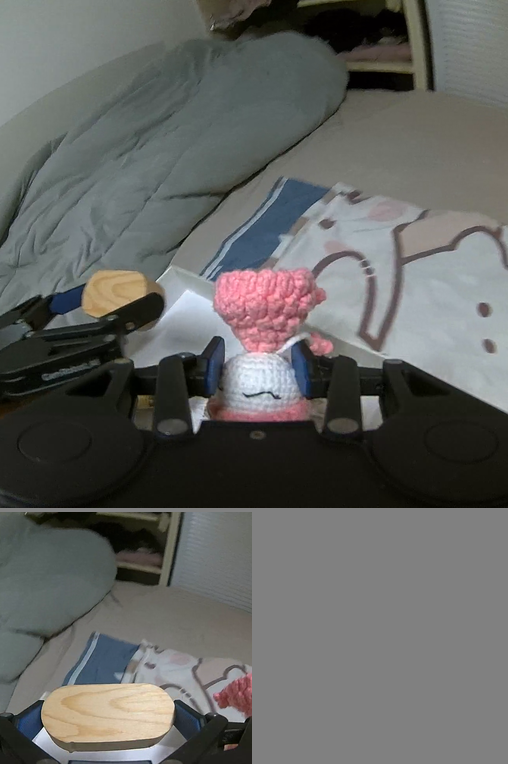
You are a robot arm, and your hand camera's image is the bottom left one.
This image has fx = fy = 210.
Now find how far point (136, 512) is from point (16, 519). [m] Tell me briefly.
distance from point (16, 519) to point (136, 512) is roughly 0.552 metres
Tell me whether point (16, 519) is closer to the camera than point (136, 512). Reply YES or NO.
YES
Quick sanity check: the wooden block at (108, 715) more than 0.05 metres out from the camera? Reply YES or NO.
YES
